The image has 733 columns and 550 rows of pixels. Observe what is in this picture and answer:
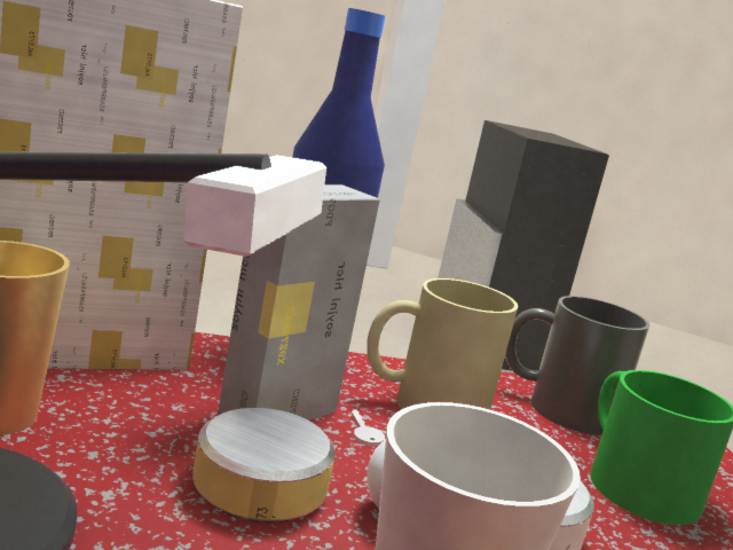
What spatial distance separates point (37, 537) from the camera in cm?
38.6

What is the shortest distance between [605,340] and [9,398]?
1.470 ft

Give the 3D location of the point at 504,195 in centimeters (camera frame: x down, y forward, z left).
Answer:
(-27.6, 270.3, -47.8)

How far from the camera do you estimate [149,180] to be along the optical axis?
0.322 m

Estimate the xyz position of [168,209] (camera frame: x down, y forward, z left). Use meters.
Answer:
(-0.049, 0.587, 0.147)

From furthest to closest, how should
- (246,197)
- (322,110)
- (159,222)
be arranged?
(322,110)
(159,222)
(246,197)

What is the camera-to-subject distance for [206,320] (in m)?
2.715

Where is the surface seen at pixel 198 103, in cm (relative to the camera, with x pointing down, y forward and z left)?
(-12.4, 56.9, 12.1)

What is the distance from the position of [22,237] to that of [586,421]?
469 mm

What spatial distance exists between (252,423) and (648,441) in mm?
274

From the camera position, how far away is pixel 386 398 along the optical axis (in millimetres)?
660

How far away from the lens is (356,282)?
0.580 metres

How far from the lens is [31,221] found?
0.553 m

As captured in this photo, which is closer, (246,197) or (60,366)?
(246,197)

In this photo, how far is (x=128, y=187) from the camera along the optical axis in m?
0.570

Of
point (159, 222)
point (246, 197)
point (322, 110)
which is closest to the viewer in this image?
point (246, 197)

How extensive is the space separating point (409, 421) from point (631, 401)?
24.2 cm

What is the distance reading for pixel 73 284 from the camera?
0.579m

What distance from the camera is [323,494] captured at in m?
0.482

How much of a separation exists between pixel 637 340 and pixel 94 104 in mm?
462

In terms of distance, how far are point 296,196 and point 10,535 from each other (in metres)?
0.224
